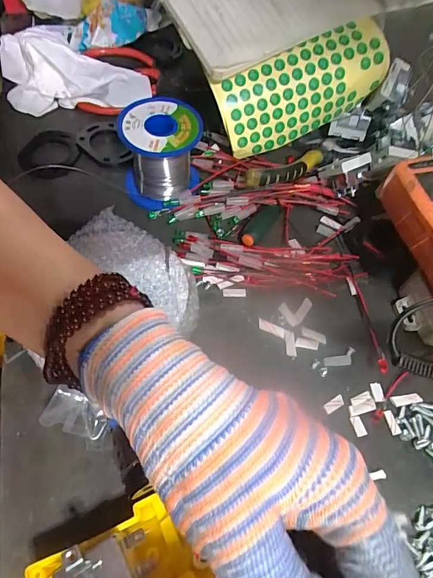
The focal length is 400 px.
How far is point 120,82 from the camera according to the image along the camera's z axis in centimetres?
40.9

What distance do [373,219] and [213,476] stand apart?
30.7cm

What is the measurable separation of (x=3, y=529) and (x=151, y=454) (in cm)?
15.9

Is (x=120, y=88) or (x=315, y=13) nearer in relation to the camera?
(x=315, y=13)

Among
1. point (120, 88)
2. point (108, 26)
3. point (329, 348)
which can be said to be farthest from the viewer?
point (108, 26)

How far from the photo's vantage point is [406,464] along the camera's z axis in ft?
0.854

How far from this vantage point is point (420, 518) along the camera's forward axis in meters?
0.242

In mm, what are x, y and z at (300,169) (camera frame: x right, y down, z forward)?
(75, -105, 361)

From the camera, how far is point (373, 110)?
15.78 inches

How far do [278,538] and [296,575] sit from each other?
1.1cm

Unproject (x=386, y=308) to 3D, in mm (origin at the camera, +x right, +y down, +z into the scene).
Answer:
(136, 16, 322)

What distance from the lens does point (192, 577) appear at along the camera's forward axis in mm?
203

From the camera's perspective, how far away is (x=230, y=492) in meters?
0.120

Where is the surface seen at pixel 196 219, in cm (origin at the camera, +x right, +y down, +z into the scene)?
(-1.7, -6.0, 34.9)

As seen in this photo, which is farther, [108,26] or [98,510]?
[108,26]

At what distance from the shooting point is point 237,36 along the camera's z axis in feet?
1.199

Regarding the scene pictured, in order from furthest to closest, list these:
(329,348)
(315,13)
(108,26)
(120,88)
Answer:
(108,26) → (120,88) → (315,13) → (329,348)

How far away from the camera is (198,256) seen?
0.325 m

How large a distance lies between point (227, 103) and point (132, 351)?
0.952 ft

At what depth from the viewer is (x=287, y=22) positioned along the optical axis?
0.362 m

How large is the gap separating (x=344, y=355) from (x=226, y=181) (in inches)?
7.21

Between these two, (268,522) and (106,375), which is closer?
(268,522)

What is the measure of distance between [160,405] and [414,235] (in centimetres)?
24.5
